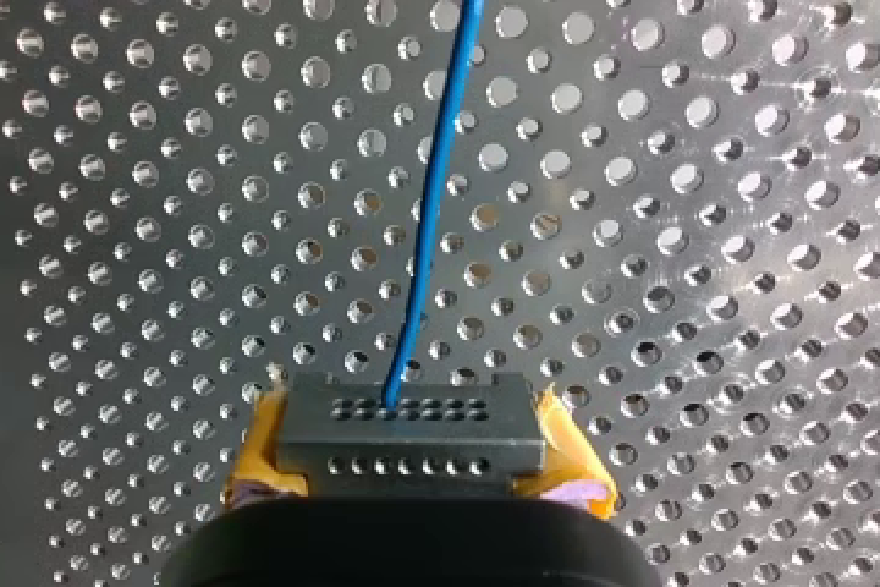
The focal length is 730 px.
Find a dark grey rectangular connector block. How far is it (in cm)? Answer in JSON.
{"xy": [448, 446], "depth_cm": 11.3}
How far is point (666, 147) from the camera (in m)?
0.23
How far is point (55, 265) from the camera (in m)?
0.28
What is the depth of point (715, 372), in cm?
25.2
